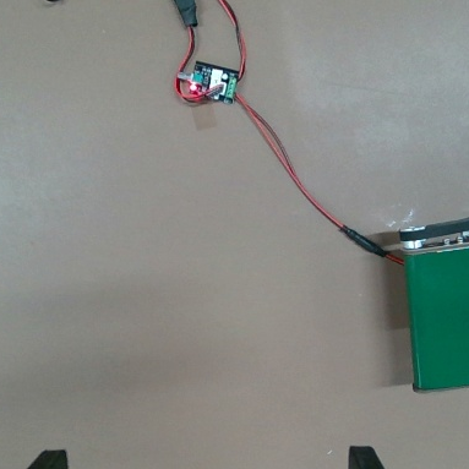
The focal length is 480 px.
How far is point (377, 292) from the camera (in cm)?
56.3
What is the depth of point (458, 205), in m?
0.54
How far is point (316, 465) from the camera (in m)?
0.61
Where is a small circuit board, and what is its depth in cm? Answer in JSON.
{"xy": [208, 77], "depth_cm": 51.2}
